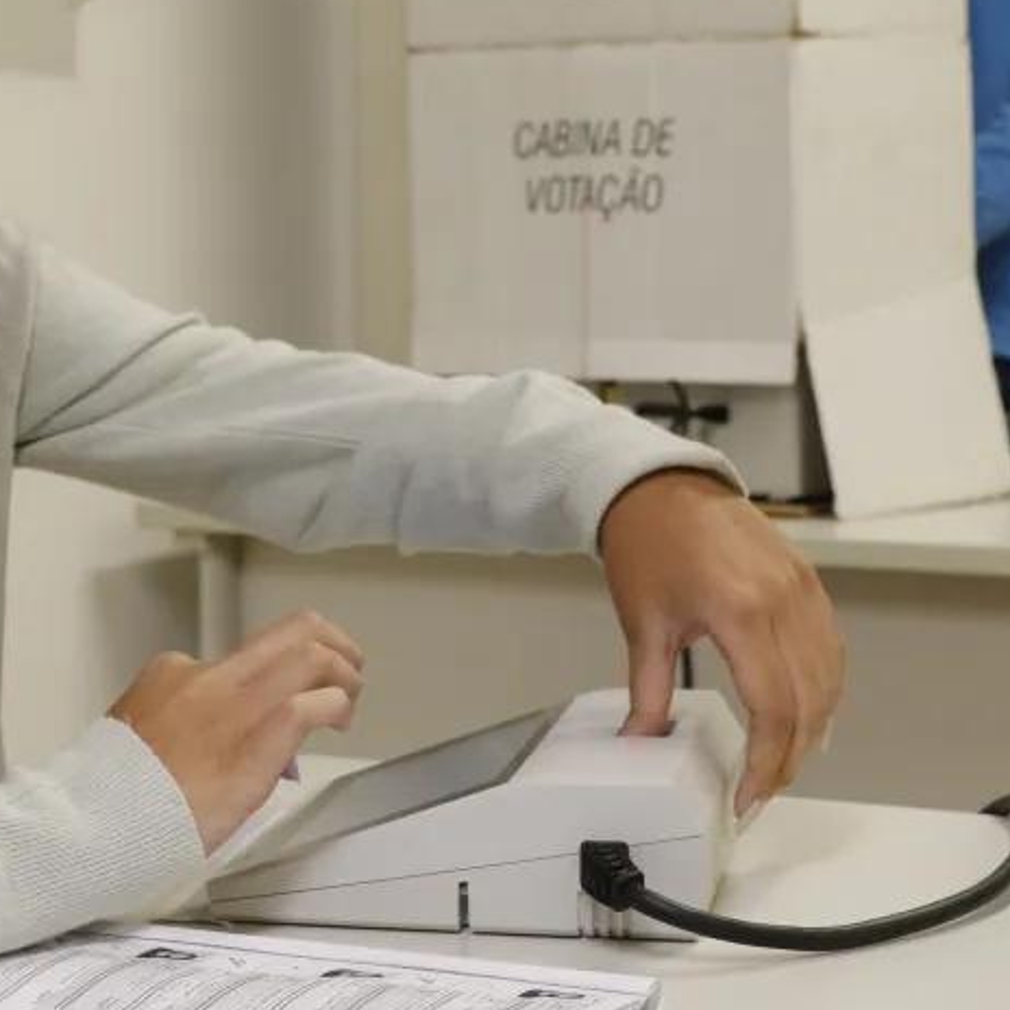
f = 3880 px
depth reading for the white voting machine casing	1.87 m
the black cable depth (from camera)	1.88 m
